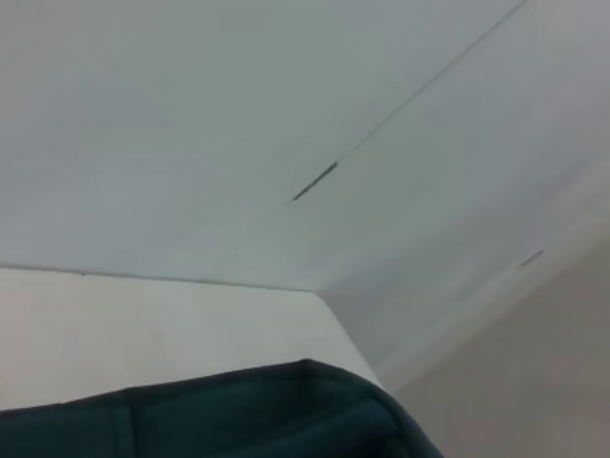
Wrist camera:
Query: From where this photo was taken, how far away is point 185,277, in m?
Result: About 0.665 m.
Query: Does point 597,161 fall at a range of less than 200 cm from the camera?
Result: yes
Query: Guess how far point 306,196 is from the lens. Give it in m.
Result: Somewhere near 0.667 m.
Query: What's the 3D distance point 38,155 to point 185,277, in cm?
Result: Around 24.8 cm.
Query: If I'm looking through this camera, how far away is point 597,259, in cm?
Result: Point 597,259 sits about 166.8 cm away.
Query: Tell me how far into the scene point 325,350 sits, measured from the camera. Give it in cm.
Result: Its depth is about 81.1 cm.
